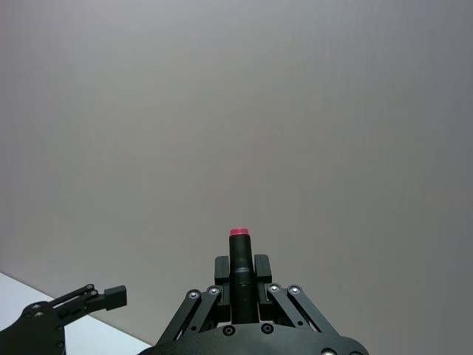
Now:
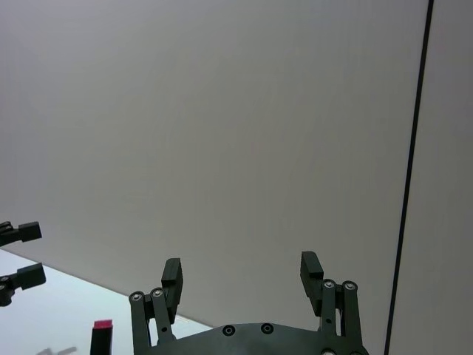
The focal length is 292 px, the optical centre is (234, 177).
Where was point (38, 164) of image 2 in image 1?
[92, 202]
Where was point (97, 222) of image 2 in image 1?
[156, 272]
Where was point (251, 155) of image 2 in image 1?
[369, 216]
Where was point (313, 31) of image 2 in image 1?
[468, 82]
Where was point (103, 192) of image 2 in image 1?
[168, 240]
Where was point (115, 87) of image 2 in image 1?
[198, 128]
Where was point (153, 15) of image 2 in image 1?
[255, 56]
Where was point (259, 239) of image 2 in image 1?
[369, 315]
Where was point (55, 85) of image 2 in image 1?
[125, 121]
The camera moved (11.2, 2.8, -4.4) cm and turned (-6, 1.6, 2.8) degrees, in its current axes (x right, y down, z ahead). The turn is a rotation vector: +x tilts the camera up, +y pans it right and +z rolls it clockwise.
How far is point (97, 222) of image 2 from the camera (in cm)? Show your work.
Same point in image 1: (156, 272)
Lens distortion: small
With the camera's turn undone = (156, 272) rotated by (6, -1.6, -2.8) degrees = (153, 244)
Parallax in x = 153 - 97 = 56 px
Pixels from centre = 153 - 234 = -81 px
Depth = (focal length · move right - pixels from centre · move ahead) / parallax = (292 · 11.2 - (-81) · (-4.4)) / 56 = (3270.4 - 356.4) / 56 = 2914 / 56 = 52.0 cm
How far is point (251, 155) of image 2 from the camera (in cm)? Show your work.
Same point in image 1: (369, 216)
Lens distortion: small
With the camera's turn undone = (369, 216) rotated by (6, -1.6, -2.8) degrees = (359, 179)
Parallax in x = 359 - 251 = 108 px
Pixels from centre = 359 - 234 = 125 px
Depth = (focal length · move right - pixels from centre · move ahead) / parallax = (292 · 11.2 - 125 · (-4.4)) / 108 = (3270.4 - (-550)) / 108 = 3820.4 / 108 = 35.4 cm
